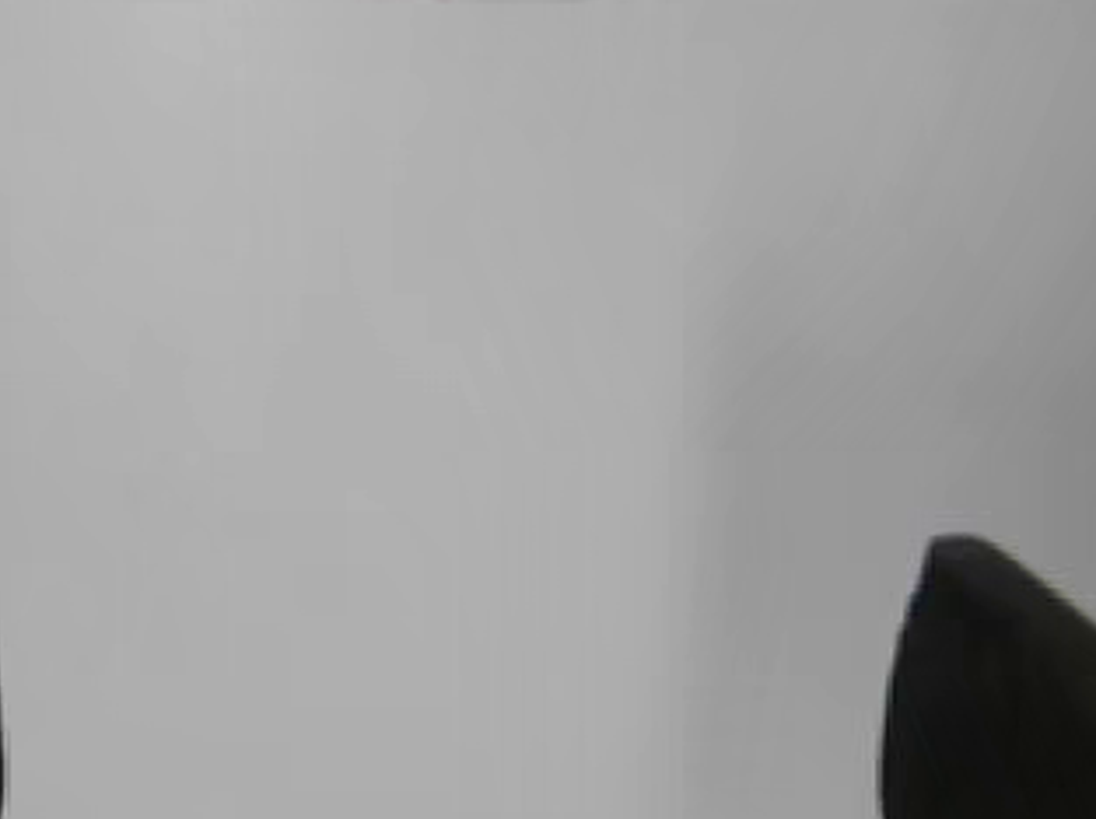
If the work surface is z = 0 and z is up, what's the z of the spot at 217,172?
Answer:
about 0.0cm
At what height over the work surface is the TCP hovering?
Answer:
about 20.4cm
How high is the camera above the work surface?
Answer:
about 31.8cm
